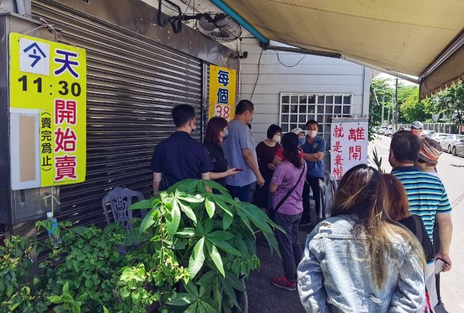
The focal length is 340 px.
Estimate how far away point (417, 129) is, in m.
5.625
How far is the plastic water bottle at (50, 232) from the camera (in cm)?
192.2
